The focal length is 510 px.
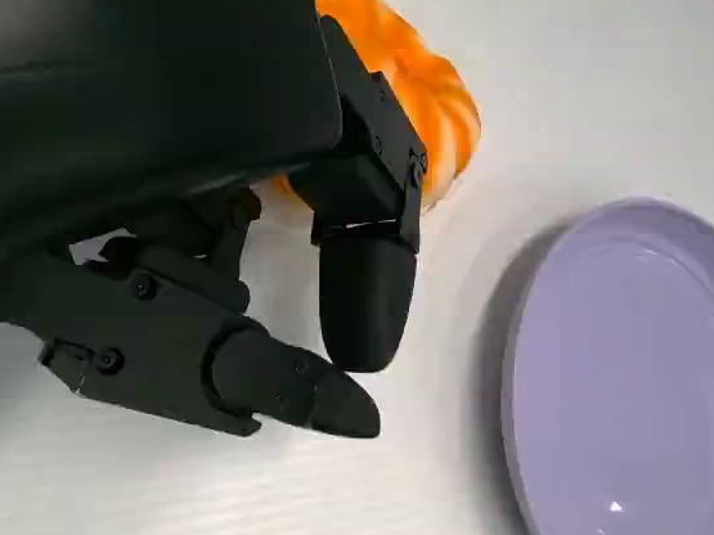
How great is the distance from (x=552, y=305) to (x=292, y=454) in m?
0.134

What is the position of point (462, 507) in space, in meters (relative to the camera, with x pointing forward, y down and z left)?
(0.200, 0.096, -0.042)

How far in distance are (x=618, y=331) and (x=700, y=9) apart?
256 millimetres

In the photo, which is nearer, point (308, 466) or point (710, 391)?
point (308, 466)

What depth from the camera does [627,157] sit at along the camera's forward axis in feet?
0.925

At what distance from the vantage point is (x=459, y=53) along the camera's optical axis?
0.247 meters

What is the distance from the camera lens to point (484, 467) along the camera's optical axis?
0.207 m

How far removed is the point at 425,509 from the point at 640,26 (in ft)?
1.012

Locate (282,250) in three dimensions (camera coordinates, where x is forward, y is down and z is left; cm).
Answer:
(19.2, -0.7, 2.8)

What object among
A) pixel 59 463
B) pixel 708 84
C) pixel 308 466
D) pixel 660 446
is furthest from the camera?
pixel 708 84

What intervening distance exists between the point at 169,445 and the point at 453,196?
0.501 feet

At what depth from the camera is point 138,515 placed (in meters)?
0.156

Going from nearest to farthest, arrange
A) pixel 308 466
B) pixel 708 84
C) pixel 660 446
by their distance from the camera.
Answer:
1. pixel 308 466
2. pixel 660 446
3. pixel 708 84

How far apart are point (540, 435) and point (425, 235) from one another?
98 millimetres

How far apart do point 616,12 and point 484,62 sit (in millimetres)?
120

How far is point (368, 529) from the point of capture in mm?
184

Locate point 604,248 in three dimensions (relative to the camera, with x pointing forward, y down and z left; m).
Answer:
(0.252, -0.009, -0.122)

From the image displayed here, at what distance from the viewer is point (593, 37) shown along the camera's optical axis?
291 millimetres

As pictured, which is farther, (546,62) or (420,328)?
(546,62)

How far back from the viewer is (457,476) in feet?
0.662

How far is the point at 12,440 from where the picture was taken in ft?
0.483

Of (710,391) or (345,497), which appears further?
(710,391)

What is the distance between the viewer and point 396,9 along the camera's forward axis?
0.236m
